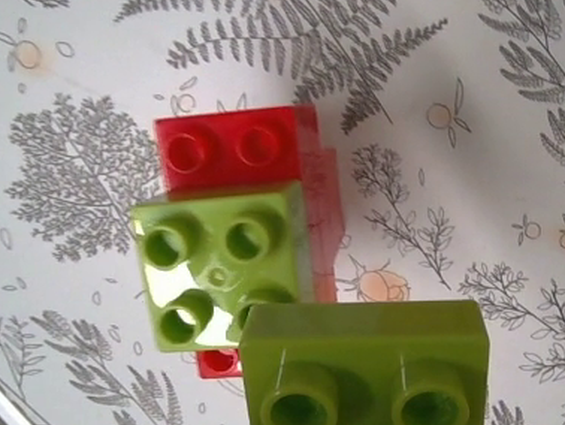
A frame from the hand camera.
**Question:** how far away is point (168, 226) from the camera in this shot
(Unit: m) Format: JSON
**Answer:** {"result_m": 0.115}

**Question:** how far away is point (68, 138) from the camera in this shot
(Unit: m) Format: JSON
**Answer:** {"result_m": 0.223}

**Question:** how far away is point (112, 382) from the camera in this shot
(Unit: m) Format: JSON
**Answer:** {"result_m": 0.240}

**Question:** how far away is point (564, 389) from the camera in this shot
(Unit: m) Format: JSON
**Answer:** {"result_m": 0.205}

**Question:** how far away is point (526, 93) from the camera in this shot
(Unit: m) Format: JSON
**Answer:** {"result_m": 0.189}

